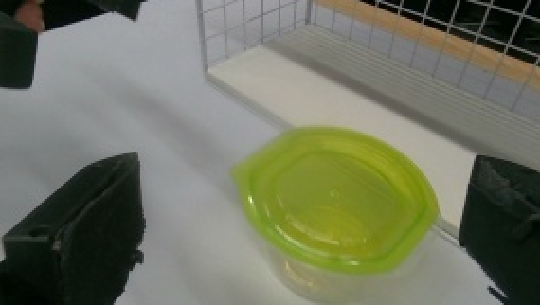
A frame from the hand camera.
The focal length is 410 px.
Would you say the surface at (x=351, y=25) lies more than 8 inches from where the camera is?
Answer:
Yes
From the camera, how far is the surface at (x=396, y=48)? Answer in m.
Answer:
It's roughly 0.459 metres from the lens.
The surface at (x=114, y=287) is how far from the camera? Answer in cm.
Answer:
Approximately 7.8 centimetres.
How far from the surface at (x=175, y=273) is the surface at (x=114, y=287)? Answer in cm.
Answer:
Approximately 18.6 centimetres.
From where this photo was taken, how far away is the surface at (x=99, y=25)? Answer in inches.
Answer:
Its depth is about 19.7 inches.
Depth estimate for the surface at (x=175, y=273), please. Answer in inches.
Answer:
Roughly 10.0 inches from the viewpoint.
